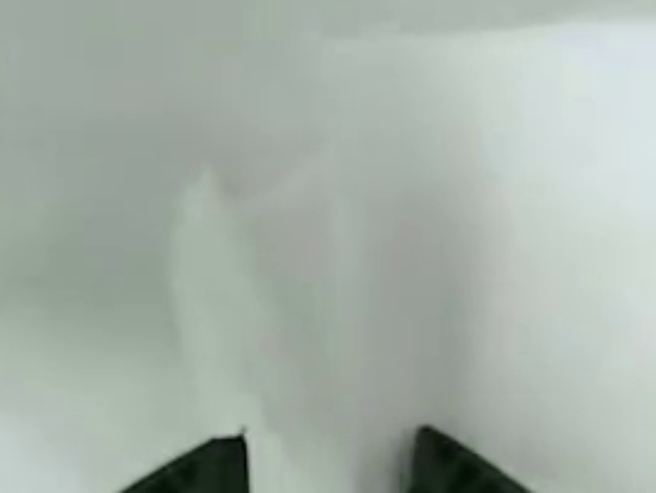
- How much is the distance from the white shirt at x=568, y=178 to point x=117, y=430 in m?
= 0.066
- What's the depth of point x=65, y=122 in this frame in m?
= 0.131
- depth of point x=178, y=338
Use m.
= 0.141
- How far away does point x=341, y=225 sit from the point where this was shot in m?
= 0.136
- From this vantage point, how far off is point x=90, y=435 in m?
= 0.147
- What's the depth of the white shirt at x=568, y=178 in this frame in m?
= 0.131
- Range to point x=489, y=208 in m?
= 0.133
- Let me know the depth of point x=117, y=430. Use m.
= 0.146
